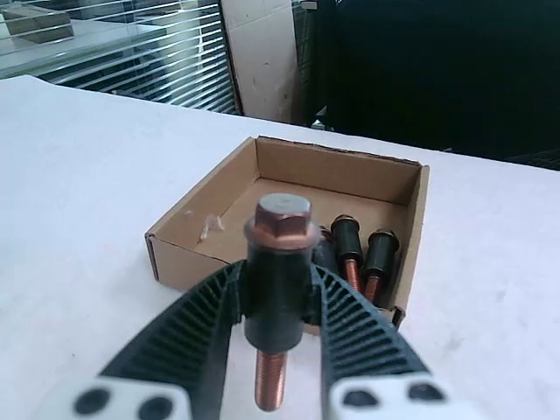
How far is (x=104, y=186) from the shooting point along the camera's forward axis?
1.243 feet

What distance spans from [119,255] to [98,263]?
15 mm

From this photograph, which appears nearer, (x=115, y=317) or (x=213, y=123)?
(x=115, y=317)

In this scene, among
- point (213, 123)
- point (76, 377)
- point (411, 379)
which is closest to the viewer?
point (411, 379)

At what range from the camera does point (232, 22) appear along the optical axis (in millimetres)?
1128

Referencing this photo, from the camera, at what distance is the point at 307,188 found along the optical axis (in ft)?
1.200

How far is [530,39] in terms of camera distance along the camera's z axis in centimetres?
52.0

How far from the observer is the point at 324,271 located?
12.7 cm

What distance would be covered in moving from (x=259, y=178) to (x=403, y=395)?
0.316 m

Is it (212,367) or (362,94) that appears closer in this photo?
(212,367)

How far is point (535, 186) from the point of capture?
1.224ft

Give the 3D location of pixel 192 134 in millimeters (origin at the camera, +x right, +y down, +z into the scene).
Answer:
(-116, -93, 481)

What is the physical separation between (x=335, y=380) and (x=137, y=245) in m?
0.257

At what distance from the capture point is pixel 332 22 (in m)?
0.609

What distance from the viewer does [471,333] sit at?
9.24 inches

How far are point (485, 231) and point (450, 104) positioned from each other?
1.165ft

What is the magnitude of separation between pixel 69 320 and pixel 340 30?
54.6 centimetres

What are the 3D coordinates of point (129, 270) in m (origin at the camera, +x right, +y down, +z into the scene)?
(-0.113, 0.043, 0.282)

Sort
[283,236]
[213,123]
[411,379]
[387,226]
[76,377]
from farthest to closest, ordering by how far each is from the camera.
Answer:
[213,123] > [387,226] > [76,377] > [283,236] > [411,379]

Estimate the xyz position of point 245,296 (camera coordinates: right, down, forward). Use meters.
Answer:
(-0.013, 0.027, 0.124)

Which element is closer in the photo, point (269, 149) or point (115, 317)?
point (115, 317)

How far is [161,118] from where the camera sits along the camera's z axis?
523 millimetres

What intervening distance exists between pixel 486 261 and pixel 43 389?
11.41 inches
